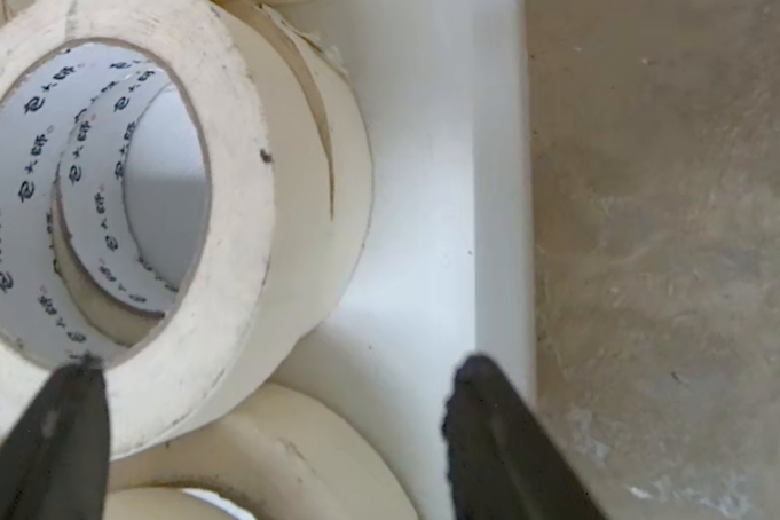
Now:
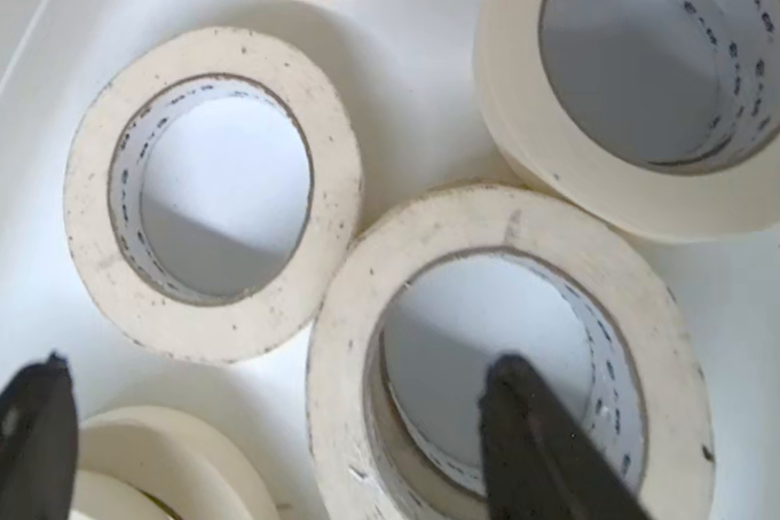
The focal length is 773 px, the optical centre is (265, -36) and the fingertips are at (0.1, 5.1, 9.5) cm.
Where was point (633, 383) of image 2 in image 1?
[195, 119]
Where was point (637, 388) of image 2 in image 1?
[196, 123]
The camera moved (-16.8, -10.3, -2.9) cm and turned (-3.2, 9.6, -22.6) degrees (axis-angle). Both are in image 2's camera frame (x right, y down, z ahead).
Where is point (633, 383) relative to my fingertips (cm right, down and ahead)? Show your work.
Match in image 1: (195, 119)
Lens distortion: small
Without the rotation = (195, 119) rotated by (3.2, -9.6, 22.6) degrees = (18, 15)
Parallax in x = 18 − 633 = -615 px
Pixels from centre = 18 − 265 = -247 px
Depth = (focal length × move right − pixels from centre × move ahead) / parallax = (773 × (-16.8) − (-247) × (-2.9)) / (-615) = (-12986.4 − 716.3) / (-615) = -13702.7 / (-615) = 22.3 cm
Right of the camera ≈ 10.6 cm
Down from the camera ≈ 11.3 cm
Offset = (right, down, depth) − fingertips = (10.6, 11.3, 22.3) − (0.1, 5.1, 9.5) = (10.5, 6.2, 12.8) cm
Would the fingertips close on that exact spot? no
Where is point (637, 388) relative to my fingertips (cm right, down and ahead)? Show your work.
Match in image 1: (196, 123)
Lens distortion: small
Without the rotation = (196, 123) rotated by (3.2, -9.6, 22.6) degrees = (17, 19)
Parallax in x = 17 − 637 = -620 px
Pixels from centre = 17 − 265 = -248 px
Depth = (focal length × move right − pixels from centre × move ahead) / parallax = (773 × (-16.8) − (-248) × (-2.9)) / (-620) = (-12986.4 − 719.2) / (-620) = -13705.6 / (-620) = 22.1 cm
Right of the camera ≈ 10.6 cm
Down from the camera ≈ 11.3 cm
Offset = (right, down, depth) − fingertips = (10.6, 11.3, 22.1) − (0.1, 5.1, 9.5) = (10.5, 6.2, 12.6) cm
Would the fingertips close on that exact spot? no
